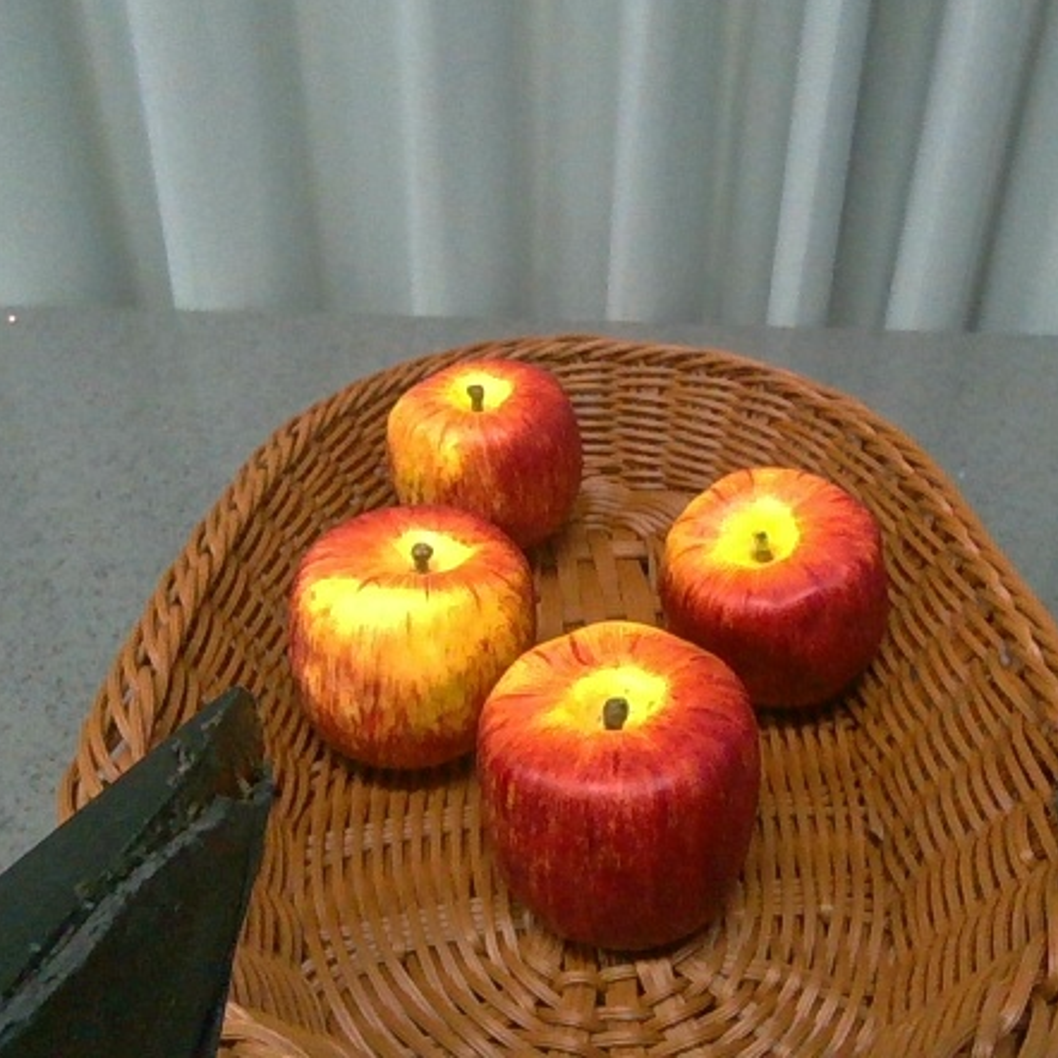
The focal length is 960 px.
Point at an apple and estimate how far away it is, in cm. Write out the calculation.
Pixel: (616, 748)
Edge pixels: (618, 623), (618, 949)
Span in pixels = 949 - 623 = 326 px
True span: about 7.4 cm
Depth = focal length * true span / span in pixels = 960 * 7.4 / 326 = 21.8 cm
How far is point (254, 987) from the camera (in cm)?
19.1
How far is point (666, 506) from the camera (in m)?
0.403
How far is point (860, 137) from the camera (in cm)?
60.0
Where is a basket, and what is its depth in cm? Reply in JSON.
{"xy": [908, 915], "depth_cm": 22.8}
